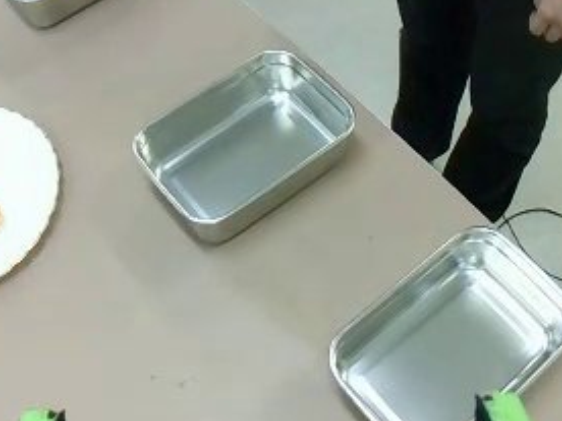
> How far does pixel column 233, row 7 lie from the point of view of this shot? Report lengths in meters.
0.807 meters
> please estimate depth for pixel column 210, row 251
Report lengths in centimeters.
65.5 centimeters
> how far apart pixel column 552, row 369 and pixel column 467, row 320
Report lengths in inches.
3.4 inches
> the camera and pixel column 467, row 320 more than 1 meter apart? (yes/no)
No
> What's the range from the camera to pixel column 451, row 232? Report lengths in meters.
0.652 meters
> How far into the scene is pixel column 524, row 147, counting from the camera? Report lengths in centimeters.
129.4 centimeters
